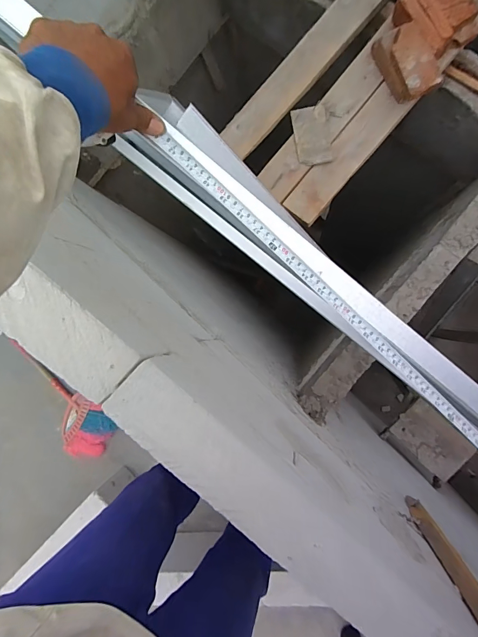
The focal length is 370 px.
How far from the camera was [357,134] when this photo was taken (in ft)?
3.587

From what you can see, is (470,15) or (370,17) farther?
(370,17)

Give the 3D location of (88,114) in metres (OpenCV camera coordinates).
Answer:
(-0.116, -0.157, 0.283)

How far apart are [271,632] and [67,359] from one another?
1.264m

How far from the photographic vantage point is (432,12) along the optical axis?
3.156 feet

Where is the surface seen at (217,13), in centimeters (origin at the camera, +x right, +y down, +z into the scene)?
(-9.0, -128.9, 154.8)

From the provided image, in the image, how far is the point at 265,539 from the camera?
0.539 meters

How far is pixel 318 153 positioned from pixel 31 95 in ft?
3.366

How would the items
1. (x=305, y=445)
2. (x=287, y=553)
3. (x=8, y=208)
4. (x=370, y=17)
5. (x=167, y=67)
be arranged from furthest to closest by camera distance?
(x=167, y=67) > (x=370, y=17) > (x=305, y=445) > (x=287, y=553) > (x=8, y=208)

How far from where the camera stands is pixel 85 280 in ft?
2.019

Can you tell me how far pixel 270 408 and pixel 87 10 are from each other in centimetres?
138.9

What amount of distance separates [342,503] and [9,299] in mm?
642

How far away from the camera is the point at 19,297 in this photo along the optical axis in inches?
19.93

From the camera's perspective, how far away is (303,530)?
54.1cm

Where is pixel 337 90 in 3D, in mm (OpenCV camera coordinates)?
(294, -682, 1097)

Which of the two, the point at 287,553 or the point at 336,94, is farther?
the point at 336,94

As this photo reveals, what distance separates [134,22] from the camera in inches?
51.91

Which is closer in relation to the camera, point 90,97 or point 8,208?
point 8,208

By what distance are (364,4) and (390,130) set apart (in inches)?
14.35

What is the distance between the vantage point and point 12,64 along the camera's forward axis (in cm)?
22.5

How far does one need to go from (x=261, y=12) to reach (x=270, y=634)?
7.338 ft

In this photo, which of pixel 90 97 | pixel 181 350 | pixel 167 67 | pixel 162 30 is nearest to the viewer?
pixel 90 97

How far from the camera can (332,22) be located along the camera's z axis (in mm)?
1089
